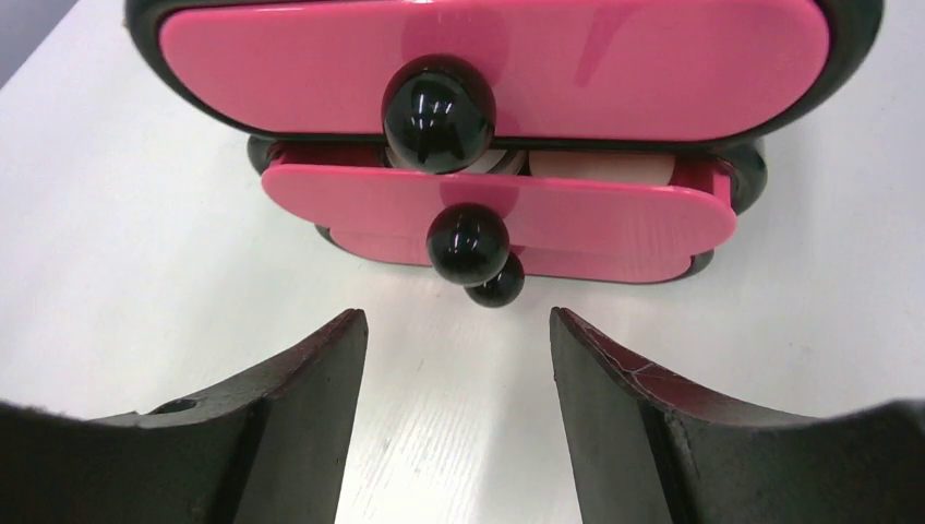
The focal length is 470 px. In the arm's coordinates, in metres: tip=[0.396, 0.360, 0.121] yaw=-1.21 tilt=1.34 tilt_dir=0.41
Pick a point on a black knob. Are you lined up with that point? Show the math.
Black knob: at (437, 103)
Where the gripper would land if it went straight down: (495, 383)
Offset right in the picture ≈ 0.006 m, after correcting for the viewing angle (in raw pixels, the point is left of the landing spot)
Offset up in the picture ≈ 0.038 m
Picture right, in the arm's axes = (cos(yaw), sin(yaw)) = (cos(-1.21), sin(-1.21)) = (0.353, -0.936)
Picture up, in the arm's axes = (-sin(yaw), cos(yaw)) = (0.936, 0.353)
Move = offset right × picture right + offset up × picture up = 0.006 × (0.353, -0.936) + 0.038 × (0.936, 0.353) = (0.038, 0.008) m
Goal = tip + move = (0.396, 0.360) + (0.038, 0.008) = (0.434, 0.368) m
Length of the move = √(0.038² + 0.008²) = 0.039 m
Lined up (within 0.02 m)? 0.039 ≥ 0.02, so no
